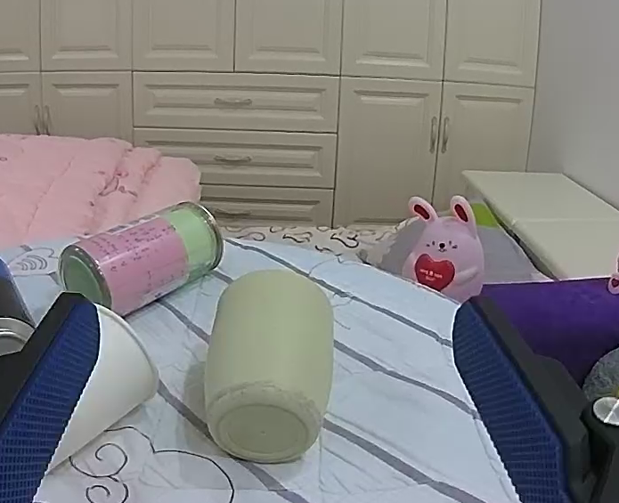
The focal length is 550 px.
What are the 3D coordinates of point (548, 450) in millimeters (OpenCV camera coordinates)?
(38, 33, 79)

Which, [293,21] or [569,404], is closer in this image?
[569,404]

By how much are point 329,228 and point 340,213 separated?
0.20 metres

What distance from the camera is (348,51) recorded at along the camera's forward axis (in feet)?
6.25

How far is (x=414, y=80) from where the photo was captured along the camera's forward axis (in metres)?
1.96

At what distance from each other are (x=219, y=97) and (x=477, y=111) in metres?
0.99

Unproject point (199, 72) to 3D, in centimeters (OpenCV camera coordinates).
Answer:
(-40.2, -65.2, 191.7)

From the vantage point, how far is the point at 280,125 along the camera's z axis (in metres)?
2.00

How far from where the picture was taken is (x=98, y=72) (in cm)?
189.7

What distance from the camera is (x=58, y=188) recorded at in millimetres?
1179

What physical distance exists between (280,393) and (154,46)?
1882mm

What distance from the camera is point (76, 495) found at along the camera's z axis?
0.25 meters

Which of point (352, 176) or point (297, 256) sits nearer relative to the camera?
point (297, 256)

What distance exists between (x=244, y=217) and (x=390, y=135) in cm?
64.3

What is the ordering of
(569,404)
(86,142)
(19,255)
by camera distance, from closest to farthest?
(569,404) → (19,255) → (86,142)

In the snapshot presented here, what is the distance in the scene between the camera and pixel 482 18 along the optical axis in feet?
6.11

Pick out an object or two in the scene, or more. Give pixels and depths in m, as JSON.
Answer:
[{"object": "pale green cup", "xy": [271, 374], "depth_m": 0.277}, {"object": "white cup", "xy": [110, 374], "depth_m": 0.281}]

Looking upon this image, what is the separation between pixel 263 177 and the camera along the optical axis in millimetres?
2078
